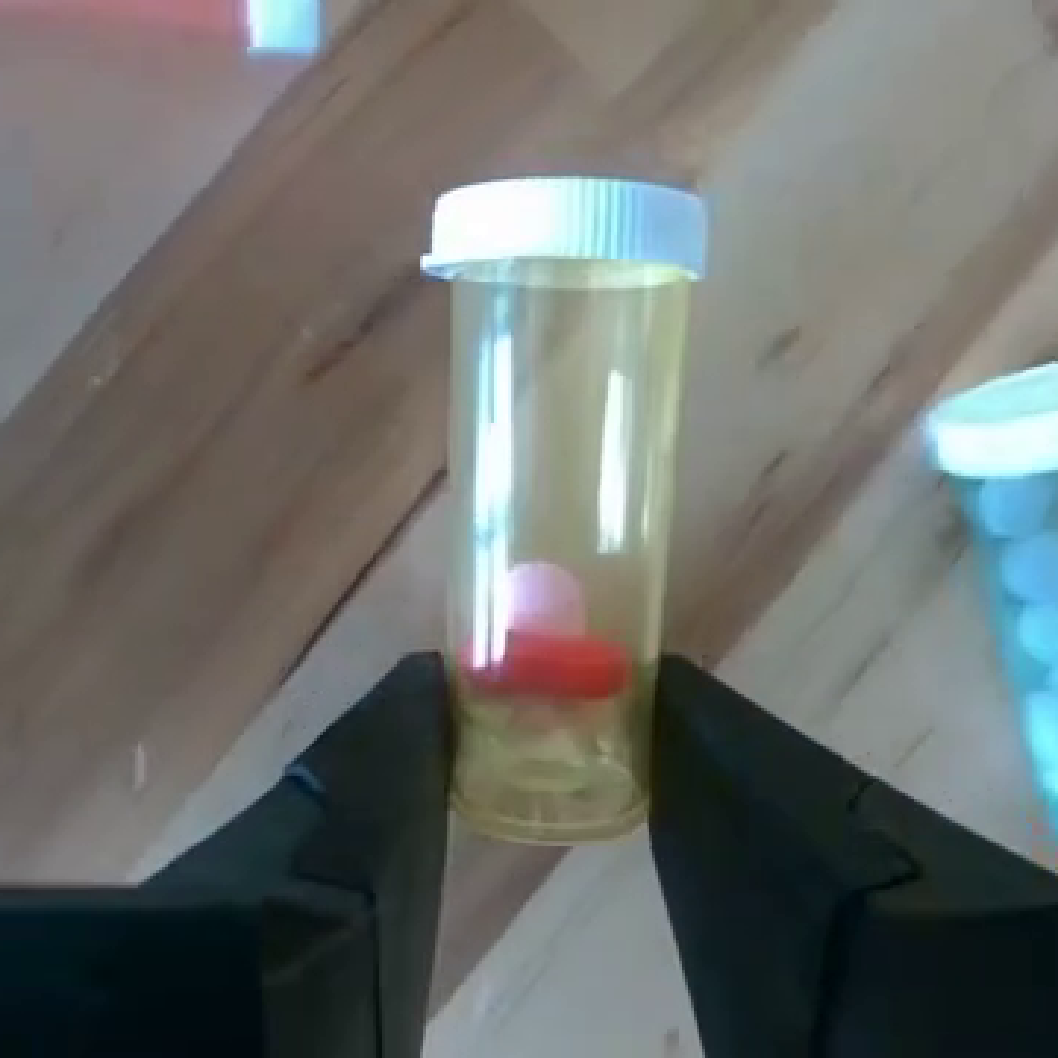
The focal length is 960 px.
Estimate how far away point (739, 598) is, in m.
0.12
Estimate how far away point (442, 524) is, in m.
0.12
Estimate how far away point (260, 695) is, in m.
0.12
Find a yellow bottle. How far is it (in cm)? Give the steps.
Location: (568, 254)
Edges: (505, 836), (572, 178)
Apparent size = sqrt((572 - 505)**2 + (836 - 178)**2) = 661 px
Physical size ~ 6.5 cm
Depth = focal length * physical size / apparent size = 960 * 6.5 / 661 = 9.4 cm
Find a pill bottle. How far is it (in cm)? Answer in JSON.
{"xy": [1050, 442], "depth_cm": 11.3}
